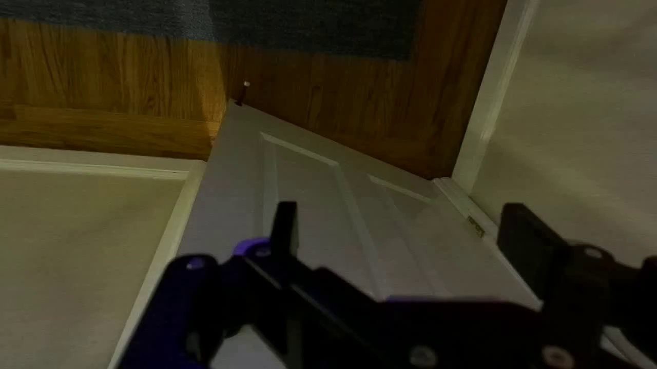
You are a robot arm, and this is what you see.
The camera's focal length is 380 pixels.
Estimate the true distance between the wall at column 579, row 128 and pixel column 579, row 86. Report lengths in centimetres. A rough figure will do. 11 centimetres
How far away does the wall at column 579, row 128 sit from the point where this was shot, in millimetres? 927 millimetres
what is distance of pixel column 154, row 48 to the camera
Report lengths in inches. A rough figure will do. 44 inches
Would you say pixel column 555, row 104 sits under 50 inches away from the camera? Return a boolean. true
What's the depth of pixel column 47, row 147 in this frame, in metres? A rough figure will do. 1.19 metres
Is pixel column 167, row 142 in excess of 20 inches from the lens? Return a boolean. true
